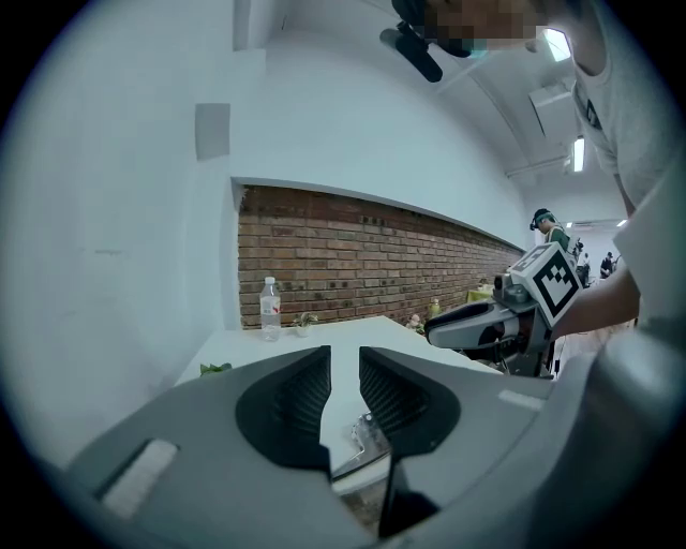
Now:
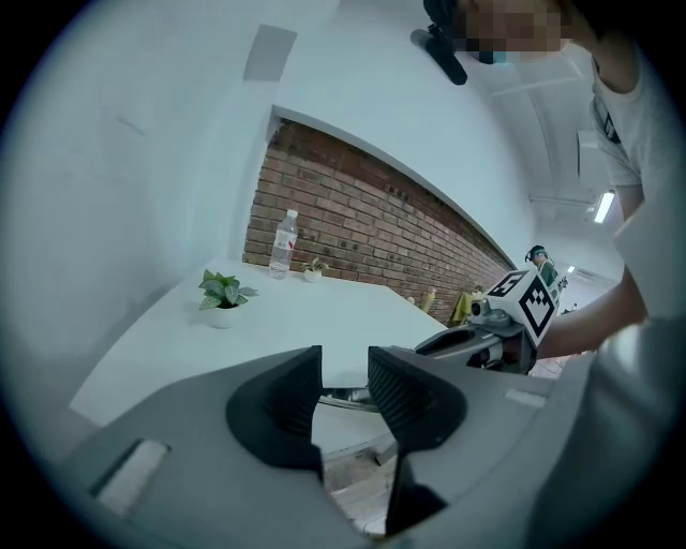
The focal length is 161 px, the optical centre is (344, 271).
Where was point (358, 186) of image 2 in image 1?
[332, 226]
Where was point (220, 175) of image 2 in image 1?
[200, 257]
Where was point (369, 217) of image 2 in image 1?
[350, 252]
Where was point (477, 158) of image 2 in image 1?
[440, 158]
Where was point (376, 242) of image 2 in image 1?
[364, 274]
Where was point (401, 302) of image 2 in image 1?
[398, 330]
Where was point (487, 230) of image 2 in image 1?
[472, 223]
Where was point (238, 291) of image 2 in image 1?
hidden
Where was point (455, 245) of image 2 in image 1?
[445, 249]
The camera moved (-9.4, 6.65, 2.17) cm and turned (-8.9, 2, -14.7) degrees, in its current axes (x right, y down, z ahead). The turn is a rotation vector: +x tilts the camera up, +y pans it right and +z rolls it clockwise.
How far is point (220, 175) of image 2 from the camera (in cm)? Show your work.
Match in image 1: (200, 257)
Lens distortion: too large to triangulate
Depth by eye ≈ 42.8 cm
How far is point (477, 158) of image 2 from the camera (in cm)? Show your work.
Match in image 1: (440, 158)
Lens distortion: too large to triangulate
Depth by eye ≈ 97.2 cm
